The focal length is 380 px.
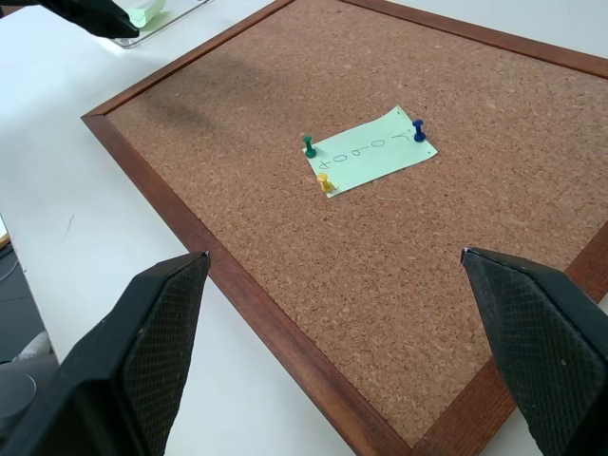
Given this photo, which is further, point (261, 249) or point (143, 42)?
point (143, 42)

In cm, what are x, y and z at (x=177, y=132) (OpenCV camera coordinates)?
(-10.1, -7.9, 30.6)

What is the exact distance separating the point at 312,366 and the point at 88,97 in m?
0.364

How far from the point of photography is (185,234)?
0.784 feet

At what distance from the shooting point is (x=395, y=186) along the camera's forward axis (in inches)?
9.01

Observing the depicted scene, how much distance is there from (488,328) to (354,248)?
0.121 meters

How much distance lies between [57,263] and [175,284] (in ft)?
0.742

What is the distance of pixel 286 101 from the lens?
30.0 centimetres

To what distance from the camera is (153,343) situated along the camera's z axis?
68 millimetres

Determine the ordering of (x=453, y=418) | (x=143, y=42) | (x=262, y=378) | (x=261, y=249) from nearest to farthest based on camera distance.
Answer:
(x=453, y=418), (x=262, y=378), (x=261, y=249), (x=143, y=42)

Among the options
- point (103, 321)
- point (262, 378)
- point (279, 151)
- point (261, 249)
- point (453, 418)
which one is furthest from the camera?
point (279, 151)

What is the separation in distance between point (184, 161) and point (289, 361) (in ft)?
0.568

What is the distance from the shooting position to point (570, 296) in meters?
0.070

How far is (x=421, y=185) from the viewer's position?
0.225 metres

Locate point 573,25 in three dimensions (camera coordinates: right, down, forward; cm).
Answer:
(21.4, -16.0, 29.1)

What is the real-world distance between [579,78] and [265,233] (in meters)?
0.236

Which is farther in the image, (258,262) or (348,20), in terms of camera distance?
(348,20)

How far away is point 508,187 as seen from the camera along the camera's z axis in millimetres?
212

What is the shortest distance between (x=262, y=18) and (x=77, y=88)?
213 millimetres

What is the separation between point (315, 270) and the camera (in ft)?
0.674

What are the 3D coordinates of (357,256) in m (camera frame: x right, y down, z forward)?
(0.031, 0.016, 0.205)

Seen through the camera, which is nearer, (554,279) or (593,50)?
(554,279)

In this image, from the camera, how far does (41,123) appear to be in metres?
0.372
